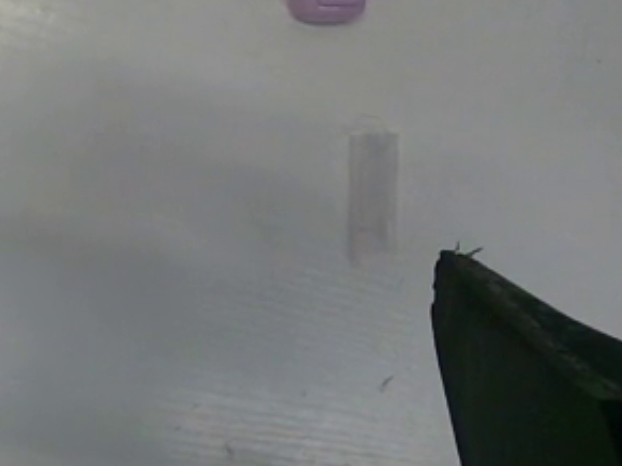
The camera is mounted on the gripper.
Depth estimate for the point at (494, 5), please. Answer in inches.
11.2
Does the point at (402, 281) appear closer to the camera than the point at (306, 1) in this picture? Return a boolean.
False
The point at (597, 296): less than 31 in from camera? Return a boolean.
True
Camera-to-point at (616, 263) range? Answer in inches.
12.6
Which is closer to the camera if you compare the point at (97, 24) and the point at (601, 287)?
point at (97, 24)
